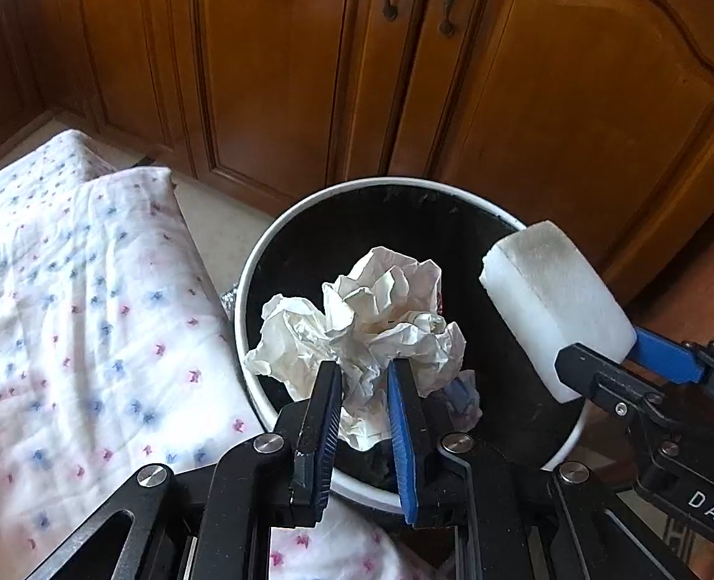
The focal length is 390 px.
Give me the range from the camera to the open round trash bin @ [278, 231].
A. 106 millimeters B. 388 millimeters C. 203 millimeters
C

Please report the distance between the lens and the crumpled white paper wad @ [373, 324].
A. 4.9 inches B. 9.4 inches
A

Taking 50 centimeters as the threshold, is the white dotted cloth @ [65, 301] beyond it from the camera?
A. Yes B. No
B

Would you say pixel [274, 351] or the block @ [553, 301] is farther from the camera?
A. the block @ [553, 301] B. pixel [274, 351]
A

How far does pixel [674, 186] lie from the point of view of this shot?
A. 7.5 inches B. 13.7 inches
B

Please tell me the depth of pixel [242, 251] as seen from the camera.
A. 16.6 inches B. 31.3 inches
B

